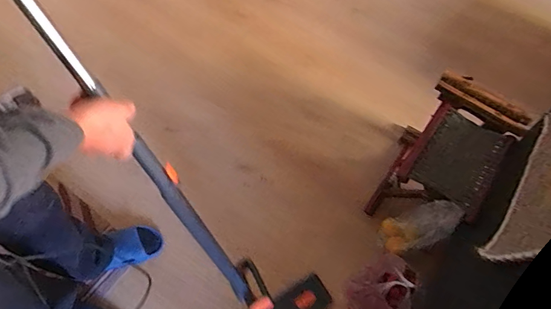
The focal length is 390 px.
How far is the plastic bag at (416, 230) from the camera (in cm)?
119.4
